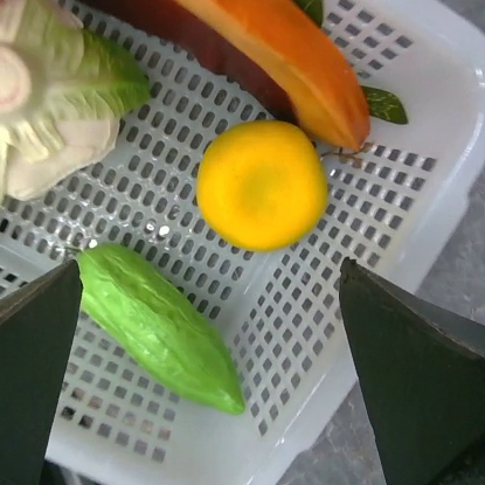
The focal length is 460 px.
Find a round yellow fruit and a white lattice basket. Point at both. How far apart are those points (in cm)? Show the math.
Round yellow fruit: at (260, 179), depth ~ 24.4 cm
White lattice basket: at (125, 431), depth ~ 23.5 cm
Gap in the image plane ~ 14.9 cm
Depth gap = 24.4 - 23.5 = 0.9 cm
Straight-line distance = sqrt(gap in the image plane**2 + depth gap**2) = sqrt(14.9**2 + 0.9**2) = 14.9 cm
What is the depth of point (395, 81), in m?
0.23
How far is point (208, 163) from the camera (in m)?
0.25
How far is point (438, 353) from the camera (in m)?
0.09
